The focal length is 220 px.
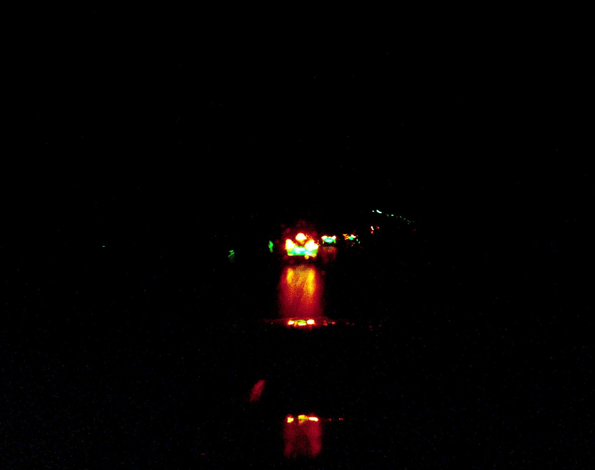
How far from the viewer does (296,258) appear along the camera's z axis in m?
11.9

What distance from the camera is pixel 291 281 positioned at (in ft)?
23.4

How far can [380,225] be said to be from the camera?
19376 mm

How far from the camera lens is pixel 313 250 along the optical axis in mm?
12095

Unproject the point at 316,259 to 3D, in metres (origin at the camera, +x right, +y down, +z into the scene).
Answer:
(0.85, 1.43, 12.56)

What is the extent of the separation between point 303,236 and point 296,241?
0.57 m

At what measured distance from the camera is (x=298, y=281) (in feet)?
23.7

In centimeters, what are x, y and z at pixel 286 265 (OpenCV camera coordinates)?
(-79, 166, 1161)

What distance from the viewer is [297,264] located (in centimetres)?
1142

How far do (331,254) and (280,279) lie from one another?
875cm

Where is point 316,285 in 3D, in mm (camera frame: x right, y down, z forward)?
(442, 1549, 6692)

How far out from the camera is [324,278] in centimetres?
774

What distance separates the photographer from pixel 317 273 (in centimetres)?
852

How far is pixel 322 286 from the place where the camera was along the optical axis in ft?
20.7
